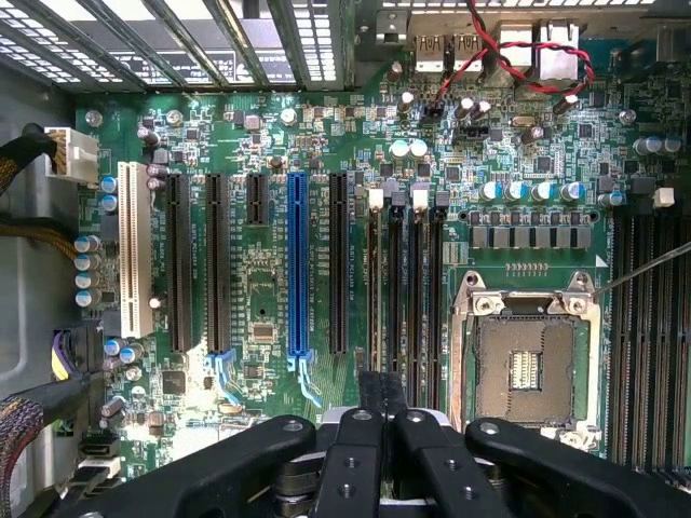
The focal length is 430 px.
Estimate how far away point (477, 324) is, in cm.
21.5
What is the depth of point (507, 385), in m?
0.22
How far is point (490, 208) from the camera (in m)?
0.21
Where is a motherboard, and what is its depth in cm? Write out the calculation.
Pixel: (286, 245)
Endpoints: (81, 272), (612, 247)
Size in pixels = √((612 - 81)² + (272 - 247)²) = 532 px
Physical size ≈ 26.8 cm
Distance from the camera = focal length × physical size / size in pixels = 430 × 26.8 / 532 = 21.7 cm
